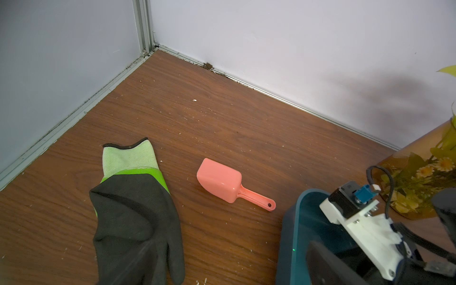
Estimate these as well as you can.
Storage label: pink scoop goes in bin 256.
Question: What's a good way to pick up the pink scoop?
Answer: Grip it by its narrow handle and lift it gently.

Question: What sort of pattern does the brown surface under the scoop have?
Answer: Wood grain

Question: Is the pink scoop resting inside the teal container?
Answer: No, it isn't.

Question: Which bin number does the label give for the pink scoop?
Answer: The label says the pink scoop goes in bin 256.

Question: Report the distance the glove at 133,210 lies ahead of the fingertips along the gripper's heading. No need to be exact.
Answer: Approximately 11 centimeters

